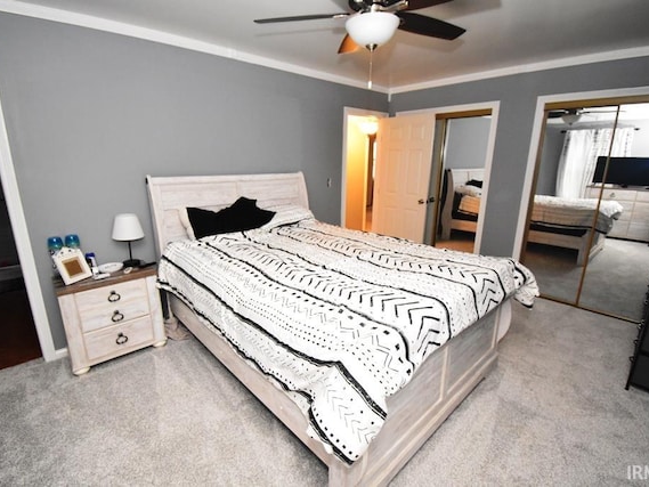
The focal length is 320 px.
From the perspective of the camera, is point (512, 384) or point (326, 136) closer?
point (512, 384)

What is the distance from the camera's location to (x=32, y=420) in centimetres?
185

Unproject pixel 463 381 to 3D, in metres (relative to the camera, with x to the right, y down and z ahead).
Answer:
(0.89, 0.89, 2.05)

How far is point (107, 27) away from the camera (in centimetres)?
232

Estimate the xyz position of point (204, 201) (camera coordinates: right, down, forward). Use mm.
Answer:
(-1126, -397, 2936)

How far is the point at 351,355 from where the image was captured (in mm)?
1230

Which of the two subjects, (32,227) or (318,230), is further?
(318,230)

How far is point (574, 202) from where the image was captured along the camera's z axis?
11.3 ft

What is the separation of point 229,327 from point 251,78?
252 cm

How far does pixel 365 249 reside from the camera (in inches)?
96.8

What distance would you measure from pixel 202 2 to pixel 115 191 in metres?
1.55

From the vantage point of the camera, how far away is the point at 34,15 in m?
2.05

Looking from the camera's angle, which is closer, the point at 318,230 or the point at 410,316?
the point at 410,316

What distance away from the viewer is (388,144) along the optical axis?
178 inches

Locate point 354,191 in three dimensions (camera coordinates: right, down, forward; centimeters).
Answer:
(53, -94, 567)

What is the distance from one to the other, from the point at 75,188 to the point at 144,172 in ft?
1.64

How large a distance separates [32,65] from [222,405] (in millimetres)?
2607

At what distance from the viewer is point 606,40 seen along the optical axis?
2677 millimetres

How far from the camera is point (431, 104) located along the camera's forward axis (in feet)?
13.8

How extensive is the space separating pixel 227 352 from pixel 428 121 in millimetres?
3608

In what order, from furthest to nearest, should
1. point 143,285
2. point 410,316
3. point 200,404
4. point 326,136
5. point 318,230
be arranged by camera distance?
1. point 326,136
2. point 318,230
3. point 143,285
4. point 200,404
5. point 410,316

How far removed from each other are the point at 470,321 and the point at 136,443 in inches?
77.1

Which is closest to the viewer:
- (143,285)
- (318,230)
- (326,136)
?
(143,285)
